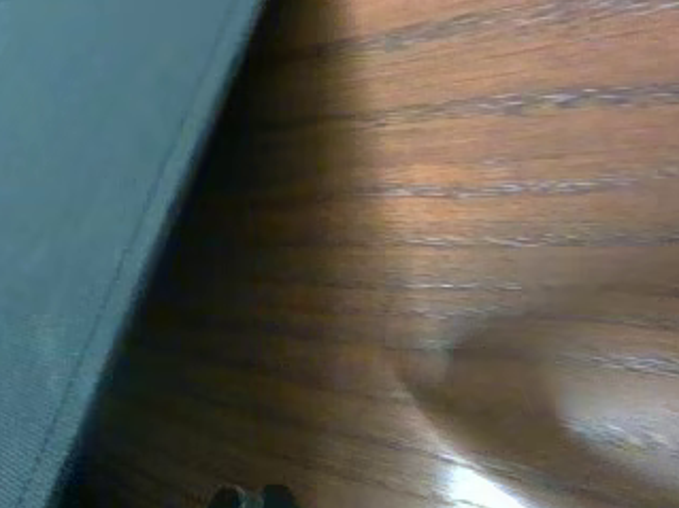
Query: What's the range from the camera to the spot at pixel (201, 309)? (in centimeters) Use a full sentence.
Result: Along the camera's viewing axis, the spot at pixel (201, 309) is 13.8 cm out.
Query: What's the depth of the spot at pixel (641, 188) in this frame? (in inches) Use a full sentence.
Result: Along the camera's viewing axis, the spot at pixel (641, 188) is 3.5 in out.
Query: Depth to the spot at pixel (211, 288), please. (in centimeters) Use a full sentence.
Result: The estimated depth of the spot at pixel (211, 288) from the camera is 13.6 cm.
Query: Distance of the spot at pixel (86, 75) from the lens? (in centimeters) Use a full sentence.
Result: Relative to the camera, the spot at pixel (86, 75) sits at a depth of 12.7 cm.
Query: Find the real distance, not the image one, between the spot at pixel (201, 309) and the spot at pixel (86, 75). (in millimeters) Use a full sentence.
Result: Measured in 3D, the distance from the spot at pixel (201, 309) to the spot at pixel (86, 75) is 51 mm.
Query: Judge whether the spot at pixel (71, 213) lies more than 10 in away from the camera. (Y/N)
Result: N
